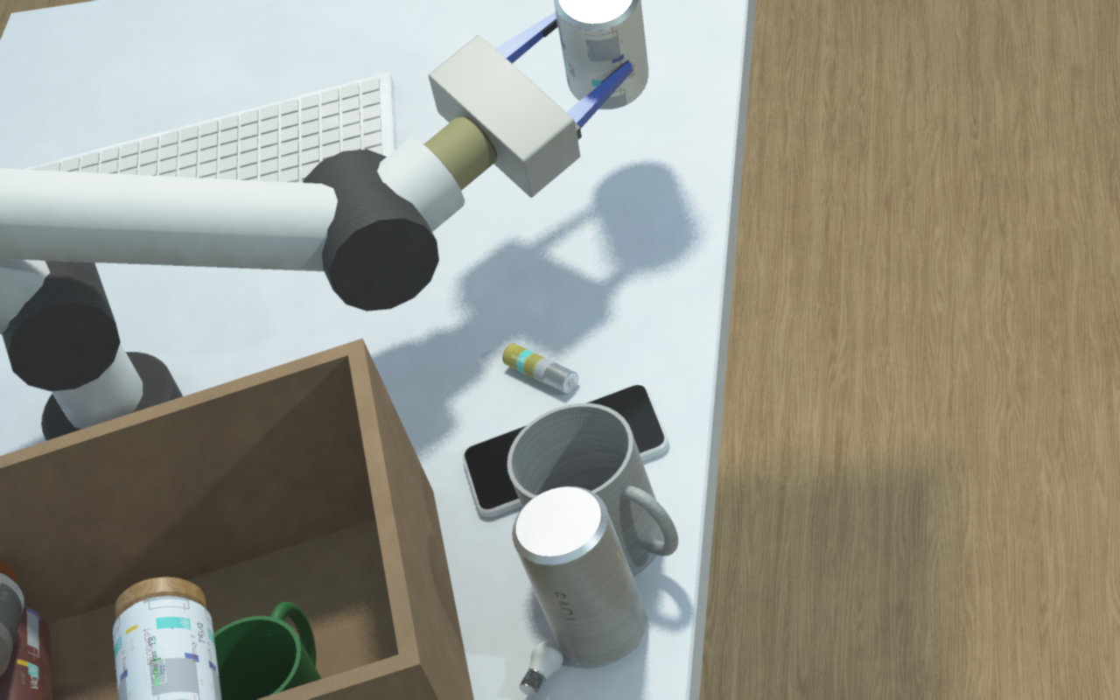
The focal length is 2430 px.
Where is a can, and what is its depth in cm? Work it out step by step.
Location: (603, 46)
Endpoints: (562, 57), (646, 48)
Apparent size = sqrt((646 - 562)^2 + (57 - 48)^2) = 84 px
Real size ≈ 6.5 cm
Distance from the camera = focal length * real size / apparent size = 2430 * 6.5 / 84 = 188.0 cm
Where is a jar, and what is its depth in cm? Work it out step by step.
Location: (164, 642)
Endpoints: (114, 645), (213, 636)
Apparent size = sqrt((213 - 114)^2 + (645 - 636)^2) = 99 px
Real size ≈ 6.4 cm
Distance from the camera = focal length * real size / apparent size = 2430 * 6.4 / 99 = 157.1 cm
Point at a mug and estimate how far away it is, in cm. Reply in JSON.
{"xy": [589, 462], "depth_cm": 175.5}
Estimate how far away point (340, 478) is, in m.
1.783
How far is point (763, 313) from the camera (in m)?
3.187
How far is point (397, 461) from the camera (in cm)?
168.5
